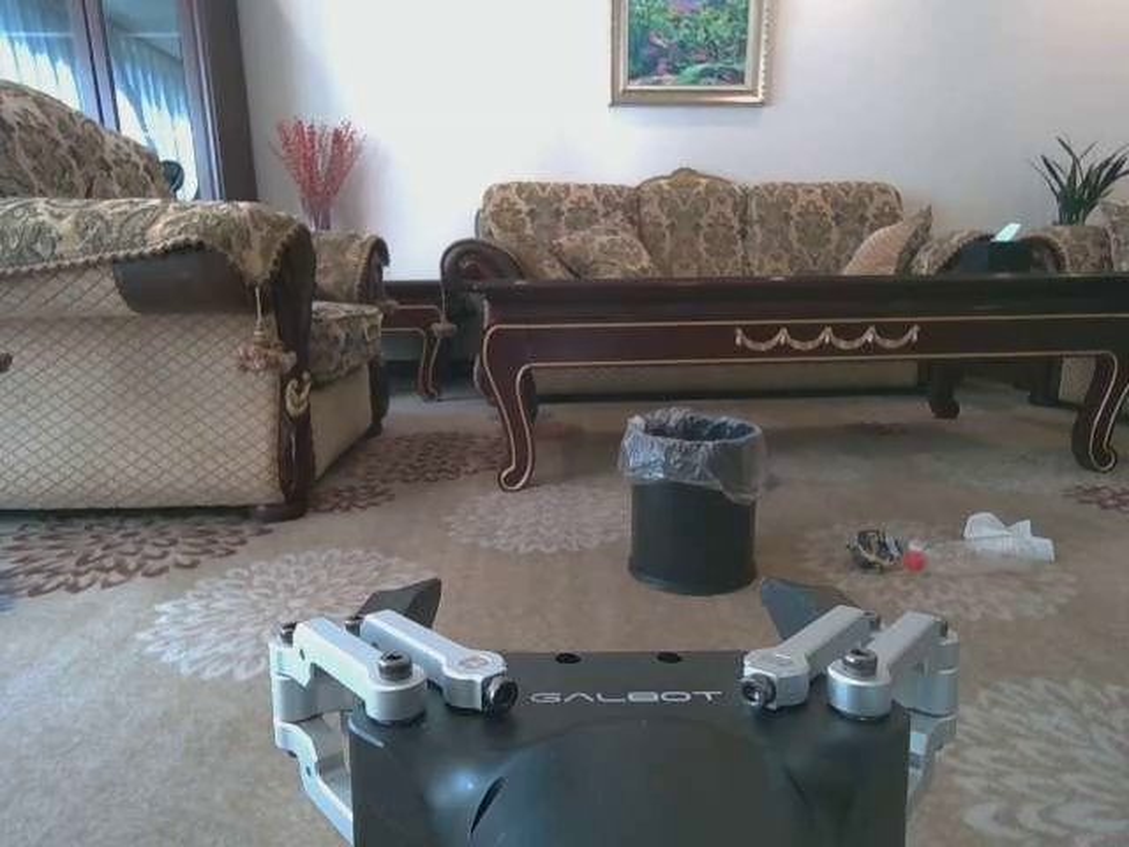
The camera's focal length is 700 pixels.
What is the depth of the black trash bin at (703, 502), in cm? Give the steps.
Physical size ≈ 20.7 cm
Edges: (632, 502), (755, 502)
Size in the image = 755 - 632 = 123 px
Distance = focal length * physical size / size in the image = 700 * 20.7 / 123 = 117.8 cm
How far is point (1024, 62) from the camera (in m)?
3.585
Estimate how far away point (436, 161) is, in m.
3.584
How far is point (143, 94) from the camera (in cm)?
313.0
